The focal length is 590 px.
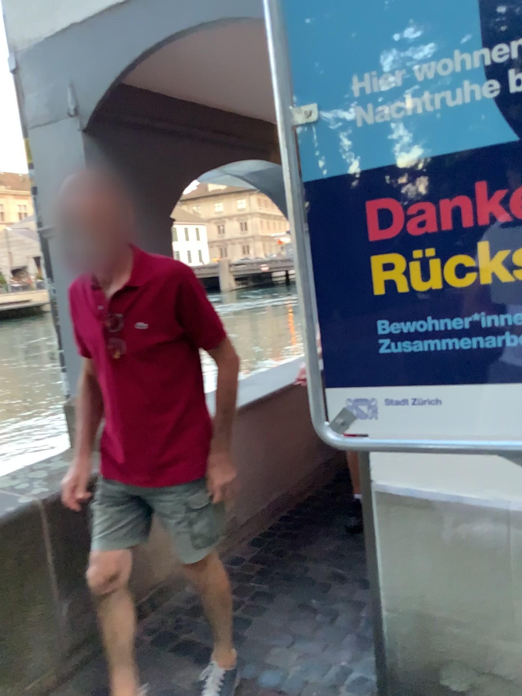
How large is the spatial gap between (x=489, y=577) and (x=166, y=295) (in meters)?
1.17

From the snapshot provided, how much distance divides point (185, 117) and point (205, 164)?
0.94 ft

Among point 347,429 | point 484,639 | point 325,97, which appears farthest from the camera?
point 484,639

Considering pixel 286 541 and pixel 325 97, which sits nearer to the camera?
pixel 325 97

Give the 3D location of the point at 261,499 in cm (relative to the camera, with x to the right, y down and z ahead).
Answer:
(0, 81, 318)

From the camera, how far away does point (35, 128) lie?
8.14 ft

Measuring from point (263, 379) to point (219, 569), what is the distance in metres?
1.74

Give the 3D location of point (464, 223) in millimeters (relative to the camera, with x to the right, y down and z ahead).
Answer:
(341, -208, 984)

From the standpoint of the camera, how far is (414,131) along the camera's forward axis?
1.00m

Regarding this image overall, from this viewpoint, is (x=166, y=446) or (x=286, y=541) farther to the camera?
(x=286, y=541)

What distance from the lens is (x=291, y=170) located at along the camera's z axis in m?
1.07

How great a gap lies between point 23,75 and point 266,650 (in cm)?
250

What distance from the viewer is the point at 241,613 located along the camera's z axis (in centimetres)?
240

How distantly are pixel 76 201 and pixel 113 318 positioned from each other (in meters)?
0.34

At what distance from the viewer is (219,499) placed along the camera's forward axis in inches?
69.8

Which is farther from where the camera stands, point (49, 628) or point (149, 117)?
point (149, 117)

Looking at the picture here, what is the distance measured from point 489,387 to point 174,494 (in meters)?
1.04

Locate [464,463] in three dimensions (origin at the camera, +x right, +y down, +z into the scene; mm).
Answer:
(548, 310, 1593)

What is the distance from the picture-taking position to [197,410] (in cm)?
172

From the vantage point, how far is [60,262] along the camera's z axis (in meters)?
2.68

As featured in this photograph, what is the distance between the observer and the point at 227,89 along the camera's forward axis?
256cm

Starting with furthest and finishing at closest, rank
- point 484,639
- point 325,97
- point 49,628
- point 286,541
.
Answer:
point 286,541
point 49,628
point 484,639
point 325,97

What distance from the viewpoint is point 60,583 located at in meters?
2.10
